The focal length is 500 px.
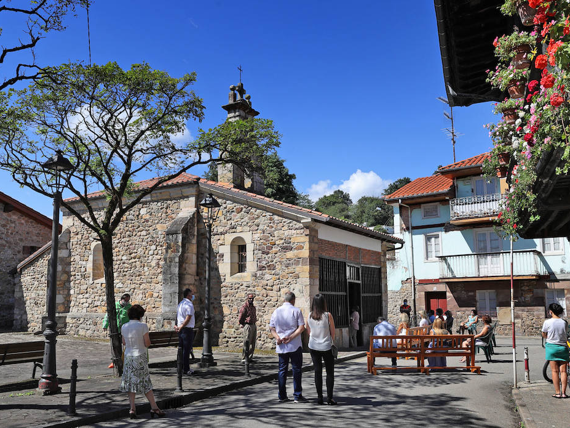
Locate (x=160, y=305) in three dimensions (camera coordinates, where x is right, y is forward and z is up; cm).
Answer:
(-433, 1725, -317)

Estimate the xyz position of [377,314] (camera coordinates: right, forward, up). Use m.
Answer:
(3.65, 19.90, -4.00)

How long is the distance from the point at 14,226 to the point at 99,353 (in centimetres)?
1363

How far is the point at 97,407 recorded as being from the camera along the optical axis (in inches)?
279

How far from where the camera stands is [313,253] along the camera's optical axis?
1520 centimetres

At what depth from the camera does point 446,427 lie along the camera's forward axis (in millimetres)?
6213

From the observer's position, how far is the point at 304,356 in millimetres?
14651

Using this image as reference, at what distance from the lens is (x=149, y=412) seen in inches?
282

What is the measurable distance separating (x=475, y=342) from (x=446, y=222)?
596 inches

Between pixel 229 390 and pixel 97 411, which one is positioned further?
pixel 229 390

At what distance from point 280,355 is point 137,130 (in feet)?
20.8

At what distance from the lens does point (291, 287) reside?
15031mm

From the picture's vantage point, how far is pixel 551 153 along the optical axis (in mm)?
4262

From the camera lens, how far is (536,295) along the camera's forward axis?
25.0 metres

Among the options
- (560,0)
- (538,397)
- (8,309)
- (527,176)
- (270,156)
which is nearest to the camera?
(560,0)

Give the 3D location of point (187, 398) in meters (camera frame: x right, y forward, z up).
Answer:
(-1.59, 8.03, -2.99)

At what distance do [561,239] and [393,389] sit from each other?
1952cm

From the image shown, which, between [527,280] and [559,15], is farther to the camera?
[527,280]

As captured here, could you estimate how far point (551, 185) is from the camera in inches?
207

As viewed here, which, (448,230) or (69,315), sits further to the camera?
(448,230)

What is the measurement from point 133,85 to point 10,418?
697 cm

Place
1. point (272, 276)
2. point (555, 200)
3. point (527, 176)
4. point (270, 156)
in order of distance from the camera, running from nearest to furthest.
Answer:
point (527, 176), point (555, 200), point (270, 156), point (272, 276)

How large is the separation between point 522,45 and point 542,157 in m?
1.51
